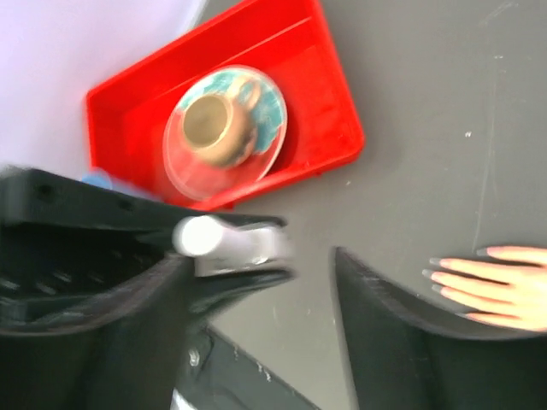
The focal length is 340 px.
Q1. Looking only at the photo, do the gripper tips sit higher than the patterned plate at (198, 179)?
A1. no

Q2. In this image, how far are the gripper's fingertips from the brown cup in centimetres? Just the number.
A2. 37.7

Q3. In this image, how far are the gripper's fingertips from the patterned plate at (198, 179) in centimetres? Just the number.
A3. 41.2

